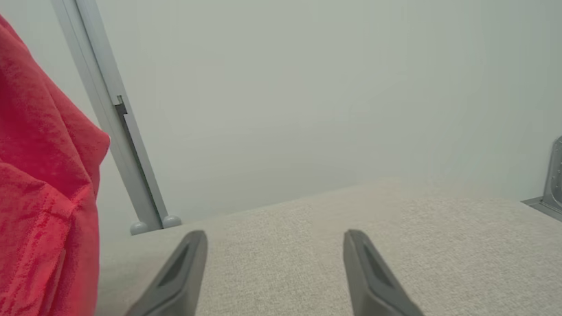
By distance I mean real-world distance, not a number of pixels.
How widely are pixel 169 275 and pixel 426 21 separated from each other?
74.9 centimetres

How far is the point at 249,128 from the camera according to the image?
702mm

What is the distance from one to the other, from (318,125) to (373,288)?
25.91 inches

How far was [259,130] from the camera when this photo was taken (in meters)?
0.707

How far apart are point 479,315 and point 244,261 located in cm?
18.7

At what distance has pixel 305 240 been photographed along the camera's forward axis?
0.324 m

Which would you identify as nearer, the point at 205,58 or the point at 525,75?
the point at 205,58

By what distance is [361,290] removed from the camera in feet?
0.270

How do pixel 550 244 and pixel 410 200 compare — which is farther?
pixel 410 200

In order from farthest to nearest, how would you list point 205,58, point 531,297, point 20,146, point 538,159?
point 538,159, point 205,58, point 531,297, point 20,146

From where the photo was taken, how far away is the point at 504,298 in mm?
227

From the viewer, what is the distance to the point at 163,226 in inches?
29.48

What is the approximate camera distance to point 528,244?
28.7 centimetres

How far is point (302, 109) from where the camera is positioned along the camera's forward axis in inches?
27.96

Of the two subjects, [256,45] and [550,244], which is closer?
[550,244]

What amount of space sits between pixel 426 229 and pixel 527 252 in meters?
0.080

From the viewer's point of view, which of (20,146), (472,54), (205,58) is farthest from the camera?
(472,54)

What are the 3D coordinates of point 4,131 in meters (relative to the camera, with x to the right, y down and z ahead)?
(-0.164, -0.016, 0.197)

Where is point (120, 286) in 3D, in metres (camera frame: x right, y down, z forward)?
(-0.146, 0.116, 0.290)

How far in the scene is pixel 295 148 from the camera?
733mm

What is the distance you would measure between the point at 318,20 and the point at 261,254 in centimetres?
49.9

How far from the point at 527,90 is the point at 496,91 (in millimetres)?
80

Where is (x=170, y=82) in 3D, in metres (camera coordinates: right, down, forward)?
(-0.207, -0.139, 0.652)
